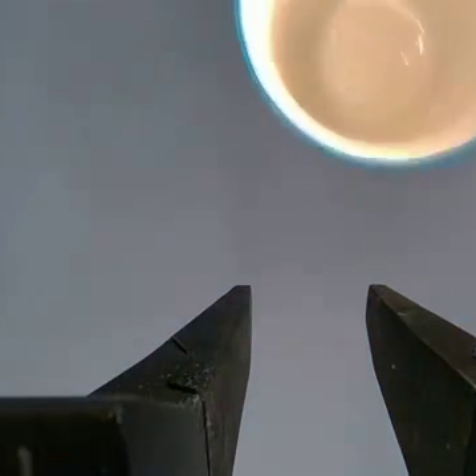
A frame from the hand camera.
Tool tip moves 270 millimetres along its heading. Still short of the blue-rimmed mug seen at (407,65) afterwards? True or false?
False.
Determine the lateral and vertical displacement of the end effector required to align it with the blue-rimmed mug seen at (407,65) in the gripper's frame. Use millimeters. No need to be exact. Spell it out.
Right forty-nine millimetres, then up sixty-one millimetres.
